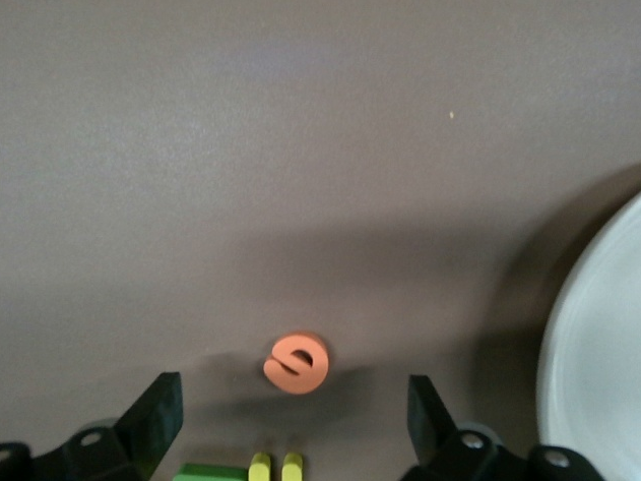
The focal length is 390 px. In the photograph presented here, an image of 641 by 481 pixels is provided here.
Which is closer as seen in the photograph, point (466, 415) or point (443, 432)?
point (443, 432)

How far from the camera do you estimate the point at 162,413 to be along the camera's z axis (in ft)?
0.43

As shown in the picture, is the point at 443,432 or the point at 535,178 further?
the point at 535,178

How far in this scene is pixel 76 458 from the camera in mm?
99

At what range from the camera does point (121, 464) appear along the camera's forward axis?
0.315 ft

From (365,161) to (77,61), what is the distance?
12.4 cm

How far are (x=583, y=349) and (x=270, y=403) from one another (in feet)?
0.45

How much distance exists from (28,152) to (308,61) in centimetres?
12.2

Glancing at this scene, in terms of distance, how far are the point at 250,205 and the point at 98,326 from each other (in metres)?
0.09

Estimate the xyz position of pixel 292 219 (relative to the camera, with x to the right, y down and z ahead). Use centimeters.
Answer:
(-1.2, -0.9, 16.6)

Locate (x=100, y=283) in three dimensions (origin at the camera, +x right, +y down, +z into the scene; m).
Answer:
(-0.095, 0.018, 0.169)

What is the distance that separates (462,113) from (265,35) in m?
0.09

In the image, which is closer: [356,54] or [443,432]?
[443,432]

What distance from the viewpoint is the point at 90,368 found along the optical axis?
17.3 centimetres

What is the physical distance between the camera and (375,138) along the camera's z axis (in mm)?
163

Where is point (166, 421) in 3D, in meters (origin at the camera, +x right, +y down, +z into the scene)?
(-0.053, 0.062, 0.135)

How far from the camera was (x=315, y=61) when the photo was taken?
6.29 inches

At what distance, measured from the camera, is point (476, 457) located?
0.322ft

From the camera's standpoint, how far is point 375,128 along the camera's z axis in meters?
0.16

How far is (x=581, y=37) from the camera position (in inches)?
6.23

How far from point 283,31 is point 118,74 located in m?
0.07
